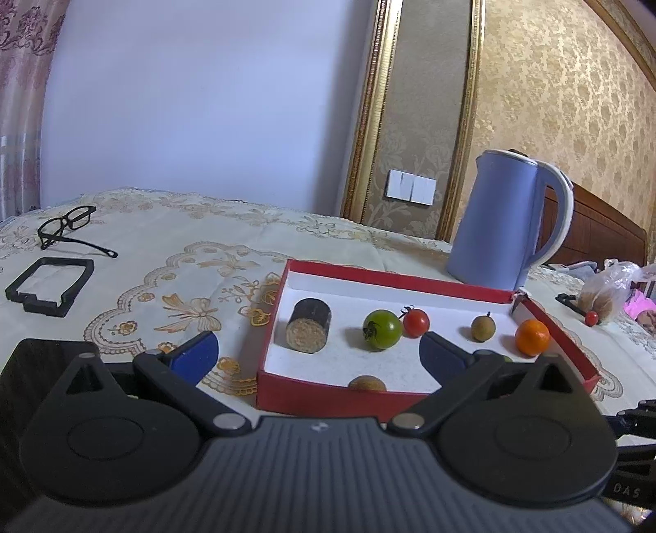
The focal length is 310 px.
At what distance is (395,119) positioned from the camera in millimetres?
885

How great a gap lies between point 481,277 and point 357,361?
1.040 ft

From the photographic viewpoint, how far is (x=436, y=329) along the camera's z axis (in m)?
0.308

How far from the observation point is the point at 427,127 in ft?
2.963

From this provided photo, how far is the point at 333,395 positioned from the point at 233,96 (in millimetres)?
981

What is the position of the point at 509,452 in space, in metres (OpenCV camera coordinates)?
(0.037, 0.037, 0.041)

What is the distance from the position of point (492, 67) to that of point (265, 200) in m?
1.034

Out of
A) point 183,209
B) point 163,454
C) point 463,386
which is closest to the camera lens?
point 163,454

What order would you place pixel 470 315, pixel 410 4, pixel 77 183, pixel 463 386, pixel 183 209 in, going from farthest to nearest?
pixel 77 183 → pixel 410 4 → pixel 183 209 → pixel 470 315 → pixel 463 386

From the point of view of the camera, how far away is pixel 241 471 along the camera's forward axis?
44 millimetres

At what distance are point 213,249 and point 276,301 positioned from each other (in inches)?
8.11

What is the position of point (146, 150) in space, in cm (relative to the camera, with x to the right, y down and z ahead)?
(-59.3, -37.7, 88.6)

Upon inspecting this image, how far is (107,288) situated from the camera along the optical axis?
265 millimetres

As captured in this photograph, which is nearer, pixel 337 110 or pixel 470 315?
pixel 470 315

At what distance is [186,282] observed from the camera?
315 millimetres

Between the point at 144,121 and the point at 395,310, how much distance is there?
3.308ft

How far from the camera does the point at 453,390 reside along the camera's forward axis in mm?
70

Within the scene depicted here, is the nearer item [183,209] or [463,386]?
[463,386]

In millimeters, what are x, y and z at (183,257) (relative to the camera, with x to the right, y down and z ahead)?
(-177, -3, 374)

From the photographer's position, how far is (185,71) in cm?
81.5

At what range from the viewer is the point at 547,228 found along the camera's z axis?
1025mm

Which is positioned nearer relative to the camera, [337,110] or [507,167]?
[507,167]

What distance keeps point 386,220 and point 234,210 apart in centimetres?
54.1
